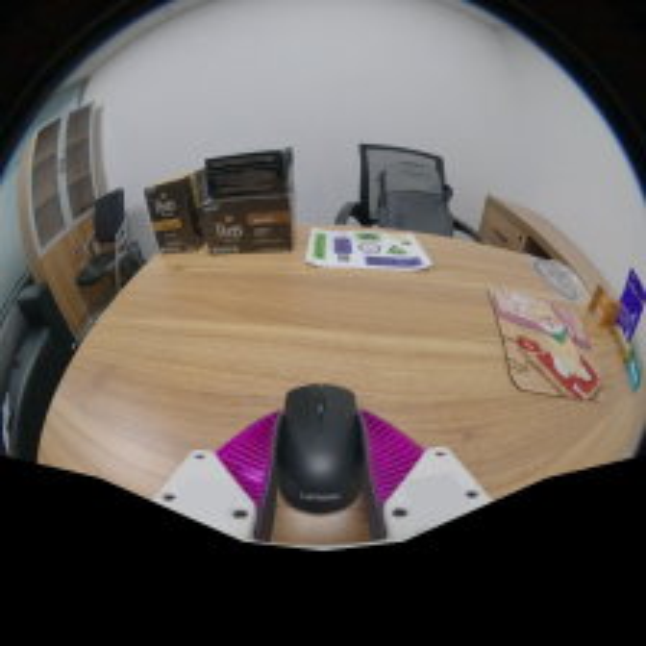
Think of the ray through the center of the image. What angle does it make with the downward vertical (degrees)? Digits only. 46
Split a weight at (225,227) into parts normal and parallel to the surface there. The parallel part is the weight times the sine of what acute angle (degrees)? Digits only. 88
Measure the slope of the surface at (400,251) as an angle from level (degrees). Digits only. 4
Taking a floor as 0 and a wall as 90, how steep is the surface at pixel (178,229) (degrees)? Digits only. 89
